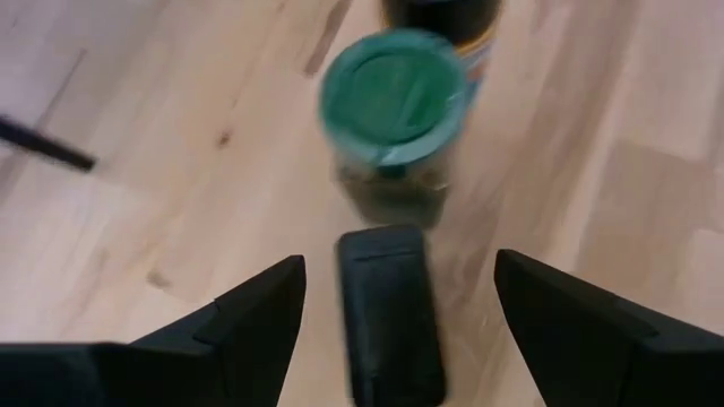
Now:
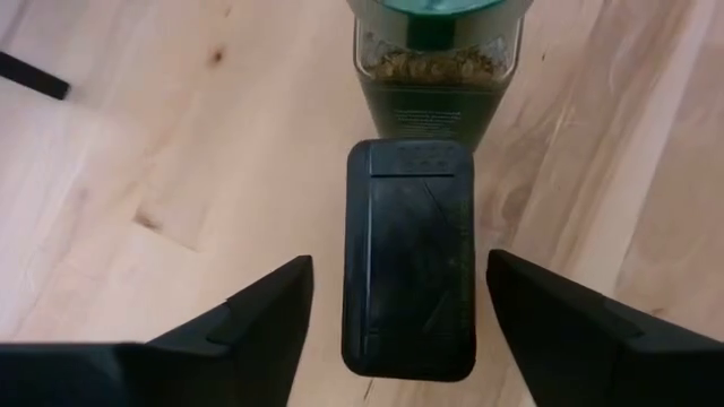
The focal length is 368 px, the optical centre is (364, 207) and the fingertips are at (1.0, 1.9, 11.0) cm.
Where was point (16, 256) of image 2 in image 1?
[40, 309]
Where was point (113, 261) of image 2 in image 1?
[128, 316]
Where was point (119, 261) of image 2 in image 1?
[133, 316]
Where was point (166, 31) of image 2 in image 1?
[182, 116]
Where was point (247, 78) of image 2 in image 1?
[249, 159]
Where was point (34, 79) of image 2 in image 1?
[67, 156]
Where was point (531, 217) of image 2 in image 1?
[486, 276]
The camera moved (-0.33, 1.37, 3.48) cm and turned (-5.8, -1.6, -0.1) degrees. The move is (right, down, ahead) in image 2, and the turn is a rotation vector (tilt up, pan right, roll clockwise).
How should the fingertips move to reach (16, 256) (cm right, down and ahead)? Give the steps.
In image 1: (40, 309)
Lens distortion: small
With the camera's turn undone = (40, 309) rotated by (5.8, 1.6, 0.1) degrees = (64, 267)
Parallax in x = 64 - 16 = 48 px
Pixels from centre = 64 - 364 = -300 px
Depth = (focal length * move right - pixels from centre * move ahead) / parallax = (368 * (-0.33) - (-300) * 3.48) / 48 = (-121.44 - (-1044)) / 48 = 922.56 / 48 = 19.2 cm
Right of the camera: about -18.5 cm
Down from the camera: about 2.6 cm
Offset = (right, down, depth) - fingertips = (-18.5, 2.6, 19.2) - (1.0, 1.9, 11.0) = (-19.5, 0.7, 8.2) cm
Between the fingers? no
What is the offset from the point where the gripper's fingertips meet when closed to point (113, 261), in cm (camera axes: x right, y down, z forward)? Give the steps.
In image 1: (128, 316)
Lens distortion: small
With the camera's turn undone = (128, 316) rotated by (5.8, 1.6, 0.1) degrees = (147, 275)
Parallax in x = 147 - 113 = 34 px
Pixels from centre = 147 - 364 = -217 px
Depth = (focal length * move right - pixels from centre * move ahead) / parallax = (368 * (-0.33) - (-217) * 3.48) / 34 = (-121.44 - (-755.16)) / 34 = 633.72 / 34 = 18.6 cm
Right of the camera: about -12.9 cm
Down from the camera: about 2.8 cm
Offset = (right, down, depth) - fingertips = (-12.9, 2.8, 18.6) - (1.0, 1.9, 11.0) = (-13.9, 0.9, 7.6) cm
Between the fingers? no
